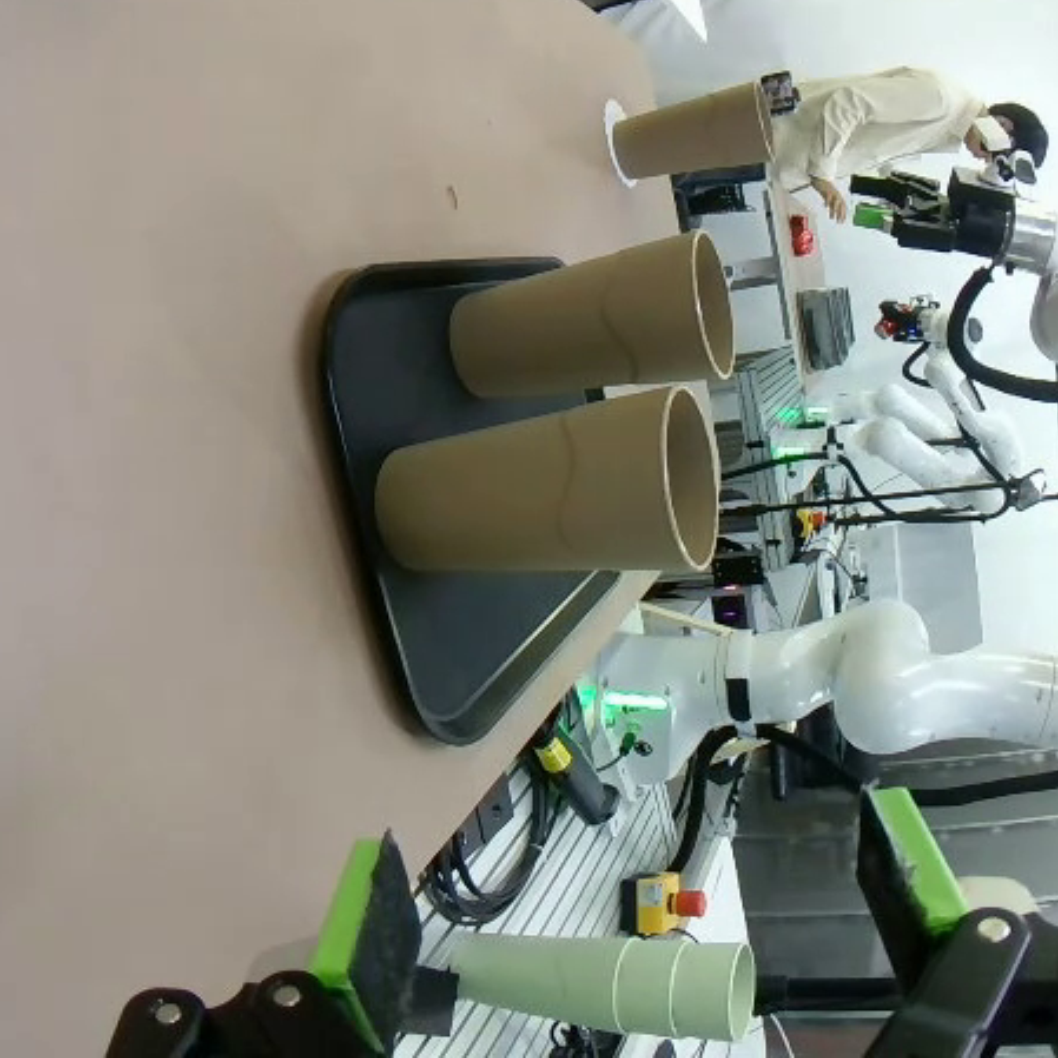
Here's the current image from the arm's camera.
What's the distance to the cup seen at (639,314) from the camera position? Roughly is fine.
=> Close to 45 centimeters.
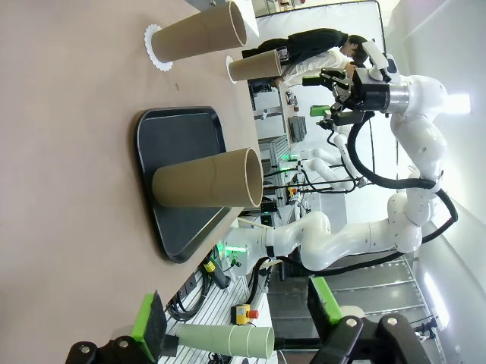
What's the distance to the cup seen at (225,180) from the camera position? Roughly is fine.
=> Close to 36 centimeters.
